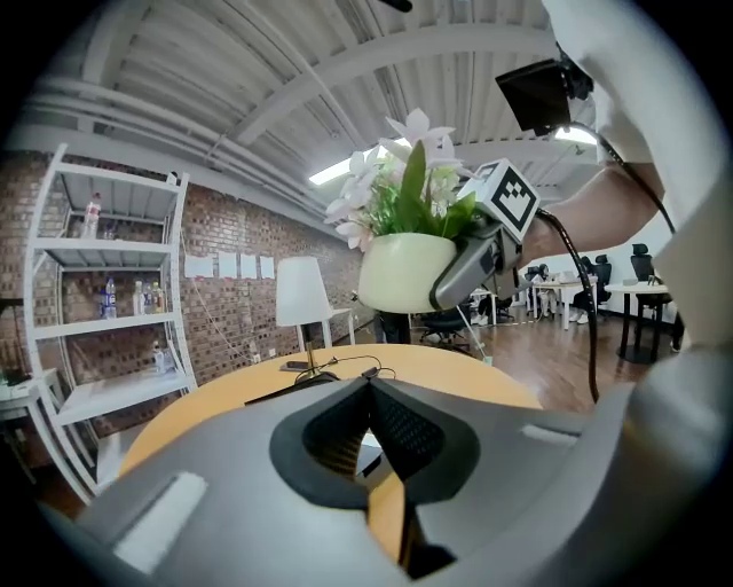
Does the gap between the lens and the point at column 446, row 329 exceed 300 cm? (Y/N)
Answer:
N
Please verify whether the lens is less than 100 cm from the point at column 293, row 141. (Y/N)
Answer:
N
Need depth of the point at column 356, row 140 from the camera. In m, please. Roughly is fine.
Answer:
approximately 1.82 m
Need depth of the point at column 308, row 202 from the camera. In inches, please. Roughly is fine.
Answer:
approximately 97 in
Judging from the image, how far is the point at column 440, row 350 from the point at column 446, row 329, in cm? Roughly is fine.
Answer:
approximately 174 cm
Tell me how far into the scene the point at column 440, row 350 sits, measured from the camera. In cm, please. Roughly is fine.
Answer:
approximately 67 cm
